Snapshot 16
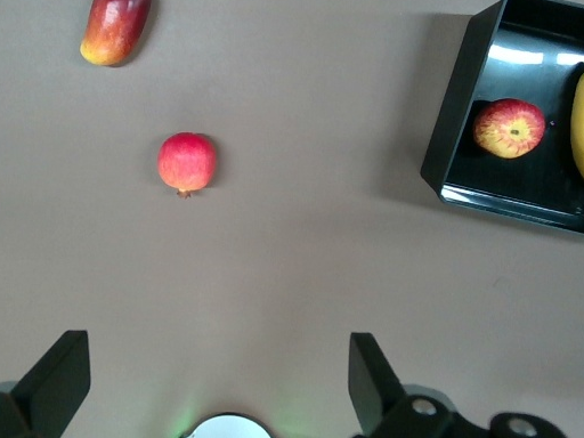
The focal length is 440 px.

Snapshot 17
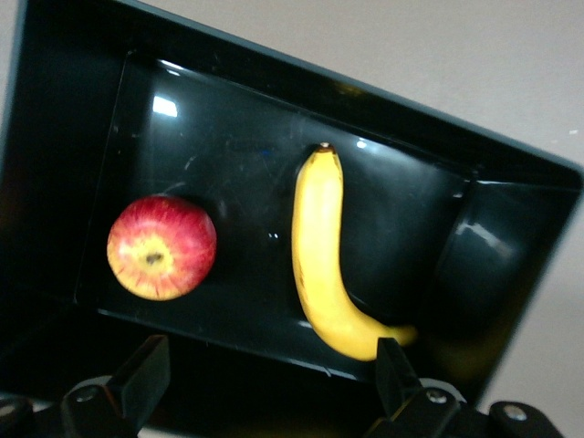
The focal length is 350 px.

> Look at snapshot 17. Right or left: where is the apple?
left
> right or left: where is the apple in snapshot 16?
right
